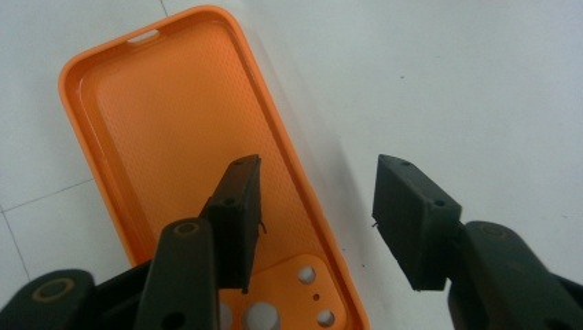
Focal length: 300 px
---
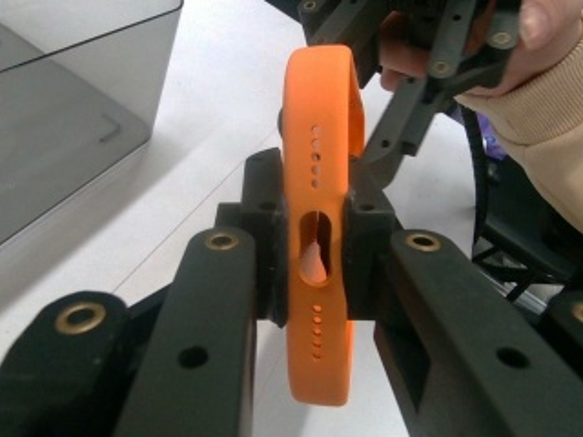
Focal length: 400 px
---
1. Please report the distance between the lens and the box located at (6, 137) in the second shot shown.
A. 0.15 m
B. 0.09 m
A. 0.15 m
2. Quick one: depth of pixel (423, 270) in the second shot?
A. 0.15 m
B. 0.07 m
B. 0.07 m
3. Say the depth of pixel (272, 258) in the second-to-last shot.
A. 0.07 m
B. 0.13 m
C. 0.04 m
B. 0.13 m
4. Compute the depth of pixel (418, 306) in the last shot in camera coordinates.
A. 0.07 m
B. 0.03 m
A. 0.07 m
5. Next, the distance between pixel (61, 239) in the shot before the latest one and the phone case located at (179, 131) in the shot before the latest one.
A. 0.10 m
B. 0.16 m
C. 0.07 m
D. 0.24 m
C. 0.07 m
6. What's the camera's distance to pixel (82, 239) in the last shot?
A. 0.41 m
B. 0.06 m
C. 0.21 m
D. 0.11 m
C. 0.21 m
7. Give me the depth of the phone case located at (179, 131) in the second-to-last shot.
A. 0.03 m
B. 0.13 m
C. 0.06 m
B. 0.13 m
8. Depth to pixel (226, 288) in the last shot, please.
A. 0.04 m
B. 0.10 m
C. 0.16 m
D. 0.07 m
D. 0.07 m
